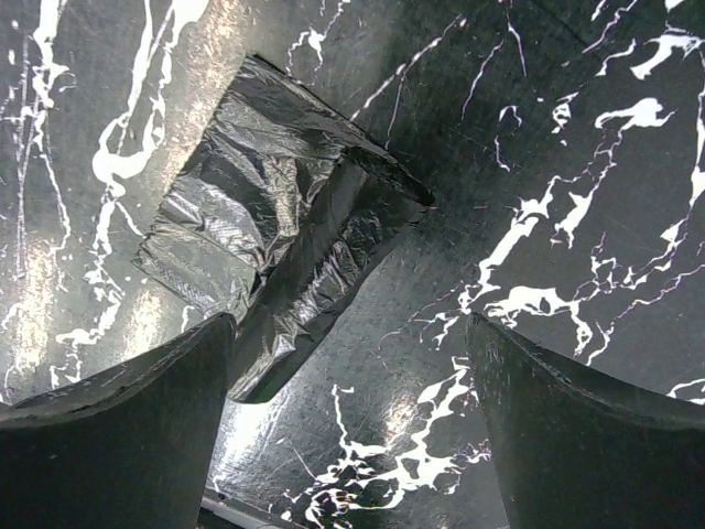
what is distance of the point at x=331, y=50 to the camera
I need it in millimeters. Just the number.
149
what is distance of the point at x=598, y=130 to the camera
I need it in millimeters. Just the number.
149
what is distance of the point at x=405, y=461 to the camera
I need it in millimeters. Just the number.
236
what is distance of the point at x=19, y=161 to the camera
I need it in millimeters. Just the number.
183
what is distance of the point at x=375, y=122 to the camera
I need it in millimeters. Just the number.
158
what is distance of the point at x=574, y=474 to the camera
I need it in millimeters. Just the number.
80
